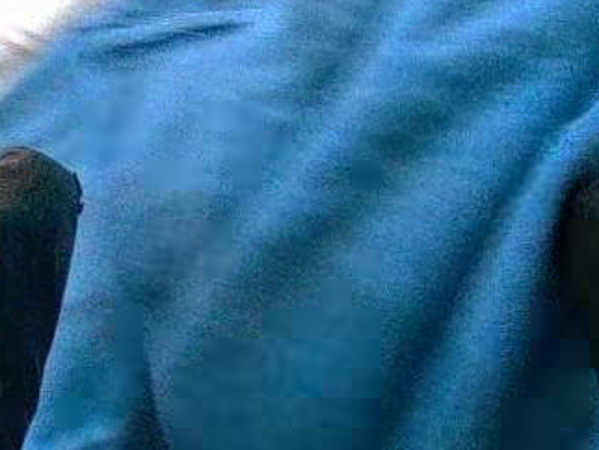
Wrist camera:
> Check whether the distance from the camera to the surface at <508, 365> exceeds 20 cm.
A) No
B) Yes
A
> How far into the scene is the surface at <547, 216>, counting from the camera?
A) 18 cm
B) 10 cm
B
> What is the direct line distance between the surface at <413, 194> and the surface at <451, 261>, in cm? Roughly is fine.
1 cm
> Looking at this photo, what's the depth of the surface at <475, 0>?
A) 11 cm
B) 19 cm
A
> I'd like the distance from the camera to the surface at <471, 201>.
A) 10 cm
B) 6 cm
A
> depth from camera for the surface at <451, 261>
A) 6 cm
B) 10 cm
B
